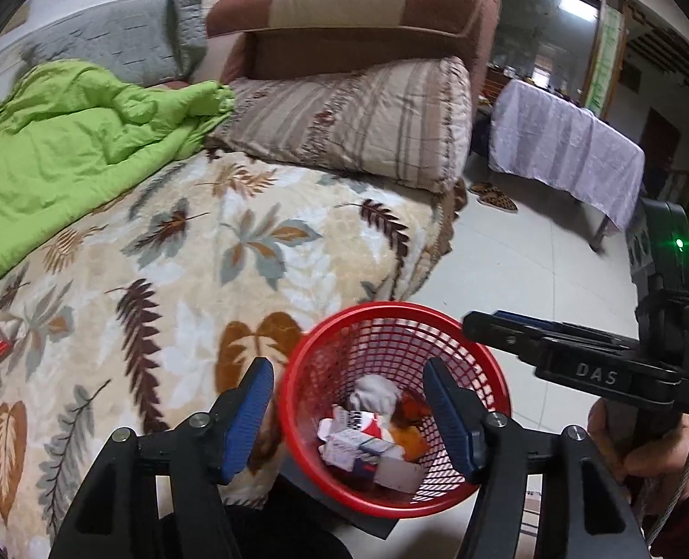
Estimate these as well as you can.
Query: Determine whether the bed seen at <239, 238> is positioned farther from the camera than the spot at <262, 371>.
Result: Yes
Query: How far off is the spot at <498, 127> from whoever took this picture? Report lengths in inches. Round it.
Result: Around 52 inches
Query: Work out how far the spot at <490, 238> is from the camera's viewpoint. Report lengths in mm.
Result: Around 1211 millimetres
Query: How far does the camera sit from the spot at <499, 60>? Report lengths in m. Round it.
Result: Around 2.00 metres
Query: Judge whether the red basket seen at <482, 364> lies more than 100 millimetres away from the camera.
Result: Yes
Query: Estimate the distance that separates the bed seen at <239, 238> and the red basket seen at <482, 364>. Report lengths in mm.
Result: Around 330 millimetres
